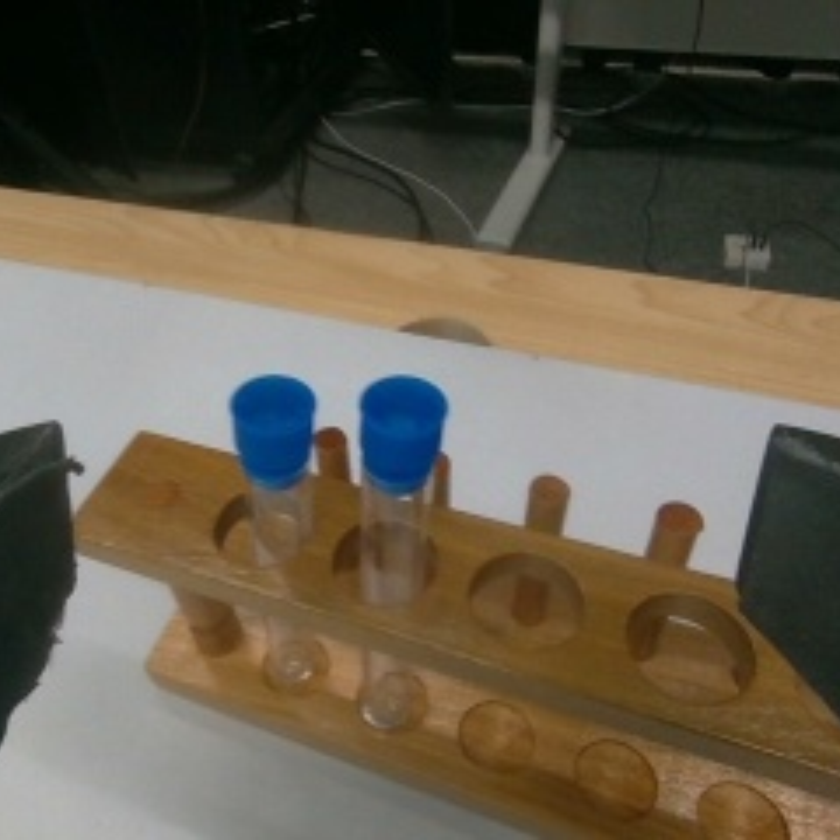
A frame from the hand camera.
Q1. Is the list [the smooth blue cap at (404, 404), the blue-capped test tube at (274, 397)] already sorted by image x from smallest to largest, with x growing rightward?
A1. No

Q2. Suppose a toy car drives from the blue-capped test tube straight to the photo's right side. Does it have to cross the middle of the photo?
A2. Yes

